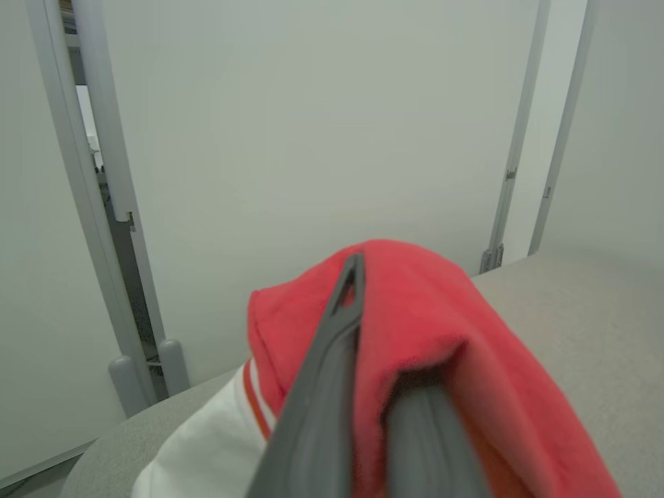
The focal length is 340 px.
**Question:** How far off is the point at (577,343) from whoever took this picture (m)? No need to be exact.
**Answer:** 0.47 m

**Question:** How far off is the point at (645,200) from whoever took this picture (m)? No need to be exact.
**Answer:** 0.70 m

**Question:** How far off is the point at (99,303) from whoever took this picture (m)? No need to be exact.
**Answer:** 0.60 m

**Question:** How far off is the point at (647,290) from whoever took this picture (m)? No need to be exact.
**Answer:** 0.62 m

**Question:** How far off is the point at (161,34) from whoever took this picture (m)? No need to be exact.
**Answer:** 0.50 m

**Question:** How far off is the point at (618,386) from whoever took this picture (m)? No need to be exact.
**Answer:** 0.39 m

